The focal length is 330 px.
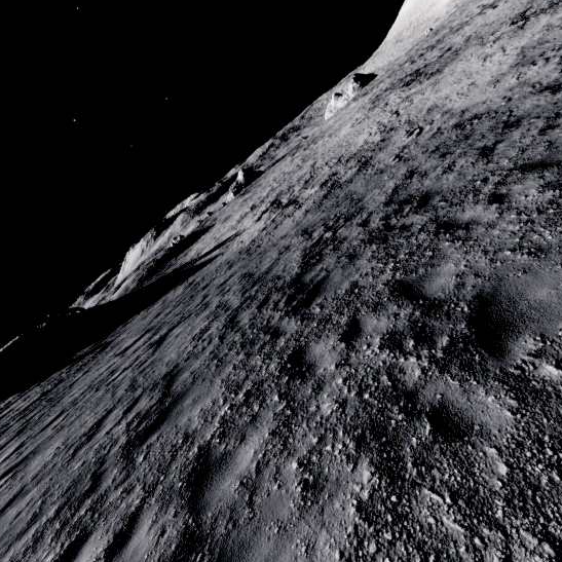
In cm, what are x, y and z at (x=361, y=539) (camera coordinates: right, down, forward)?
(62, 203, 272)

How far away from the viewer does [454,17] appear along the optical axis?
73393mm

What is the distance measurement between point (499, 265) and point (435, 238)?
1.98 m

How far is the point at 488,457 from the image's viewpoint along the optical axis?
274 cm

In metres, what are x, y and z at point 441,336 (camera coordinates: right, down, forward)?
(1.96, 0.67, 4.20)

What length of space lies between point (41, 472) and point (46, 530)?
284cm

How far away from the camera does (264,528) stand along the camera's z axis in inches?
128

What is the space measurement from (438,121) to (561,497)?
17.9 metres

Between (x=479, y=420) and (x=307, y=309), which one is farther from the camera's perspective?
(x=307, y=309)

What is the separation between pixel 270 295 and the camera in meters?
9.43

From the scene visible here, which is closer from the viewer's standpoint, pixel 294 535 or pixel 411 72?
pixel 294 535

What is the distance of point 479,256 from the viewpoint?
527 centimetres

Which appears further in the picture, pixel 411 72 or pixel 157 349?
pixel 411 72

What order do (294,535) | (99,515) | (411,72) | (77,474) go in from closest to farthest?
(294,535)
(99,515)
(77,474)
(411,72)

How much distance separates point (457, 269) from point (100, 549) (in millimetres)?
6310

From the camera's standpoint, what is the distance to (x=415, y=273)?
19.3 ft

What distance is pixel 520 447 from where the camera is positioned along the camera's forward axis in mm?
2682

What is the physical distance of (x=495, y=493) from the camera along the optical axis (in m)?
2.51

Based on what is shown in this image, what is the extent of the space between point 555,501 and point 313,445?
211cm

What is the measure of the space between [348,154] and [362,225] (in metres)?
17.8

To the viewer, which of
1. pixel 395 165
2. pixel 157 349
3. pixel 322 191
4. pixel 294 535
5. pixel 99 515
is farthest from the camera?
pixel 322 191

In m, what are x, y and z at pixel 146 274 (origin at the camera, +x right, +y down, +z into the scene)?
(-24.69, -1.22, 58.79)

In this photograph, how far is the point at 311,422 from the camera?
413 cm
